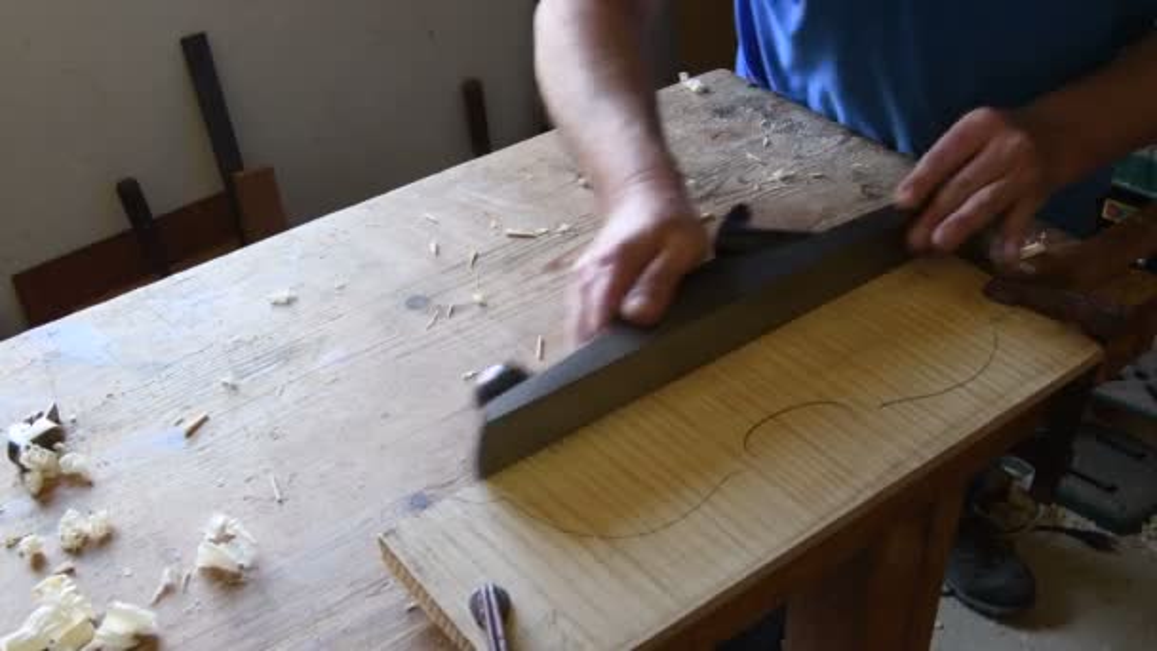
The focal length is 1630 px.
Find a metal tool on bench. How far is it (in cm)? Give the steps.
Location: (686, 328)
Edge pixels: (480, 438), (906, 217)
Apparent size = √((906 - 480)² + (438 - 217)²) = 480 px
Actual size ≈ 41.1 cm
Depth = focal length × actual size / apparent size = 1630 × 41.1 / 480 = 139.6 cm
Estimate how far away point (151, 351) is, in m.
1.502
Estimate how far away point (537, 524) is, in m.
1.269
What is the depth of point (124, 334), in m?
1.525
